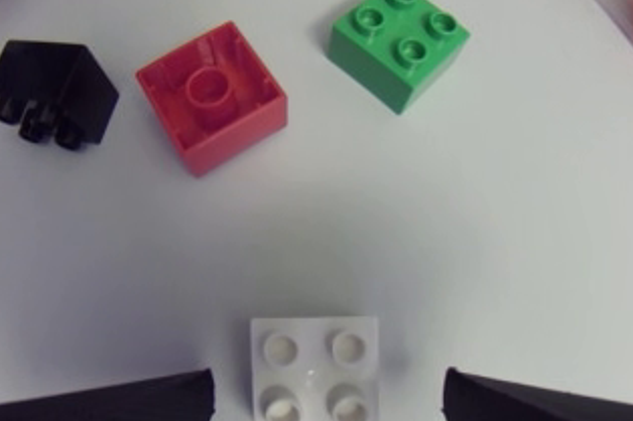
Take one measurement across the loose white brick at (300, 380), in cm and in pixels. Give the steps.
Real size ~ 3.1 cm
Edges: (252, 380), (377, 380)
Size in pixels = 377 - 252 = 125 px
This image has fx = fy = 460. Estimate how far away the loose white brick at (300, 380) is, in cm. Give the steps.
Depth = focal length * real size / size in pixels = 460 * 3.1 / 125 = 11.4 cm
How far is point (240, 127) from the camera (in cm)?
11.5
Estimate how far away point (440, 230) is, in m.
0.138
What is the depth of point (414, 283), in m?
0.135
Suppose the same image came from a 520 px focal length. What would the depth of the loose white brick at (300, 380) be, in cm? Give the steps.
Depth = focal length * real size / size in pixels = 520 * 3.1 / 125 = 12.9 cm
